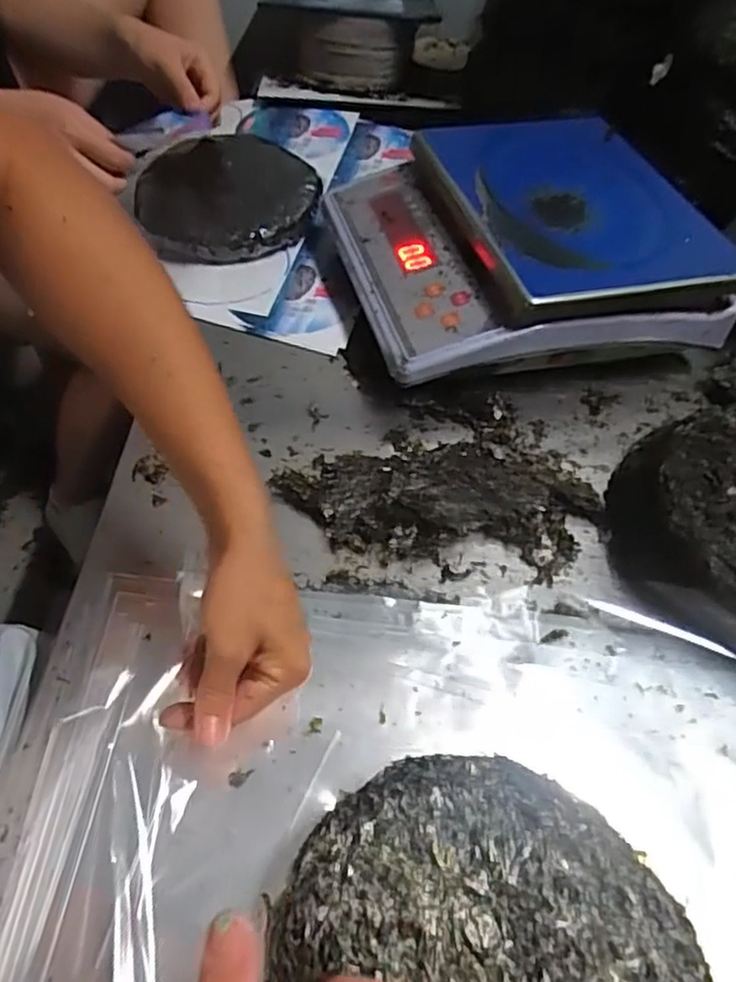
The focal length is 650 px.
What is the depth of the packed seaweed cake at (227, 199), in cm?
69.3
